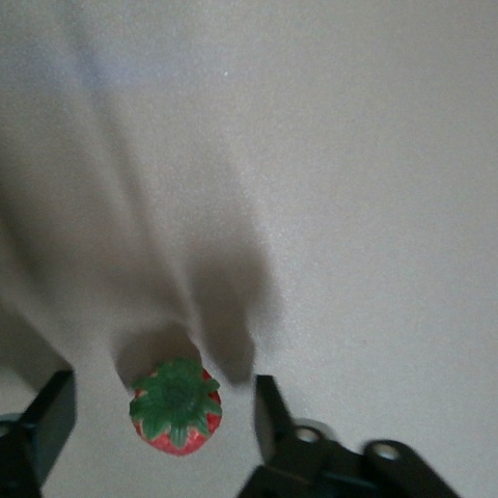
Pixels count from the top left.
Give the two-axis move, ignoring depth, that centers the gripper on the strawberry. No need to be exact. Say it as you would aloud. right: six millimetres, up: fourteen millimetres
